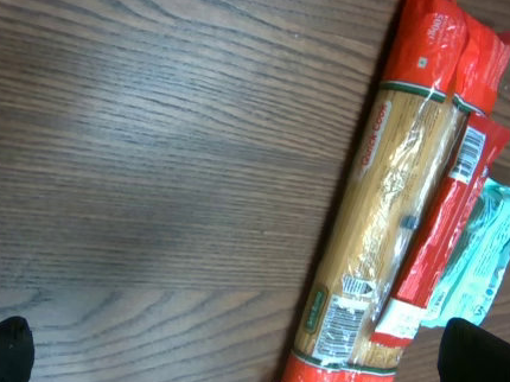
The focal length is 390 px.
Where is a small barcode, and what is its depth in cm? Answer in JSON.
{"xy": [470, 152], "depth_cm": 23.5}
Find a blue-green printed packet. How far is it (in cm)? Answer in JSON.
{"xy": [507, 207], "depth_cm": 27.6}
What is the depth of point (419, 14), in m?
0.23
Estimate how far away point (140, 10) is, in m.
0.19
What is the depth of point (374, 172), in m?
0.23
